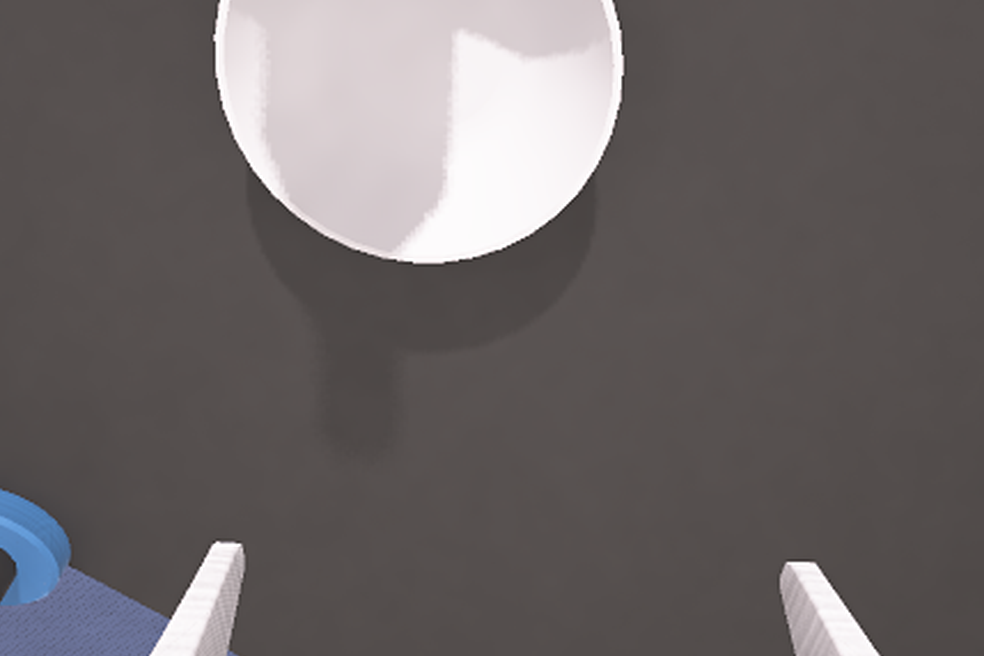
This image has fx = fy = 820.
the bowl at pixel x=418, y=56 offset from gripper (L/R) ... Left: 2.9 centimeters
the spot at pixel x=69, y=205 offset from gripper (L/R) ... Left: 19.0 centimeters
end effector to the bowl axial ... 24.2 centimeters
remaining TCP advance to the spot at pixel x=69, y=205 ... 25.1 centimeters
